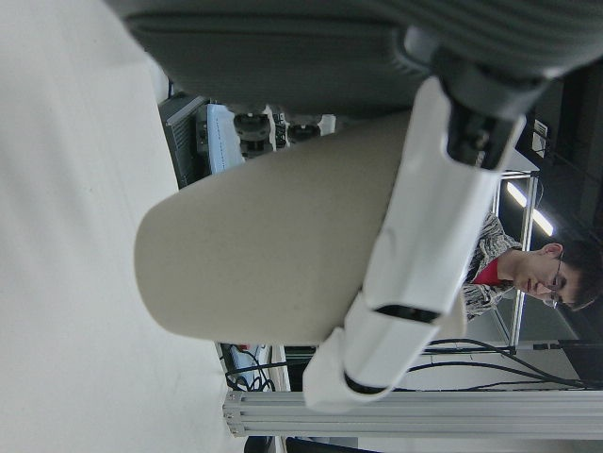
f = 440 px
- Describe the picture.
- A close-up, tilted view shows a dark and white gripper by a beige cup-like object over a white surface, with a metal rail, cables and a person wearing glasses in the background.
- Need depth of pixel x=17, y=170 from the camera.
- 11.3 inches.
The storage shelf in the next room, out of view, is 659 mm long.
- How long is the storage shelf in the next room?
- 659 mm
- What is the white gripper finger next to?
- A beige, cup-like object.
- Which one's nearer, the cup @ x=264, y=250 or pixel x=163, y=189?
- The cup @ x=264, y=250.
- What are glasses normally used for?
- Glasses are worn to help a person see more clearly.
